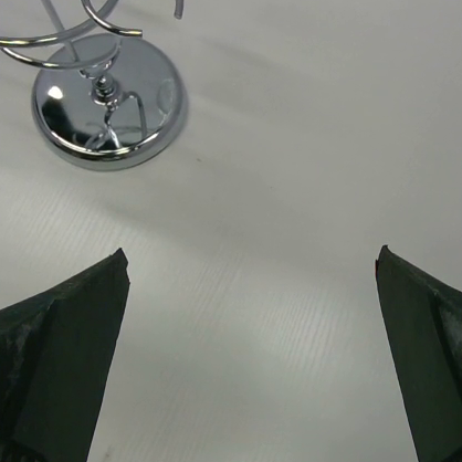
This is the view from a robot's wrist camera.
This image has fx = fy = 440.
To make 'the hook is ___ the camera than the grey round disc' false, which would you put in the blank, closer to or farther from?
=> farther from
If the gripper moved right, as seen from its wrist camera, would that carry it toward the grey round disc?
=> no
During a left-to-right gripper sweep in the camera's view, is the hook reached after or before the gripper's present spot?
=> before
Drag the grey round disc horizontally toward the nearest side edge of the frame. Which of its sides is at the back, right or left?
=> right
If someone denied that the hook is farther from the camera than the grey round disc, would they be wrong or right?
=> right
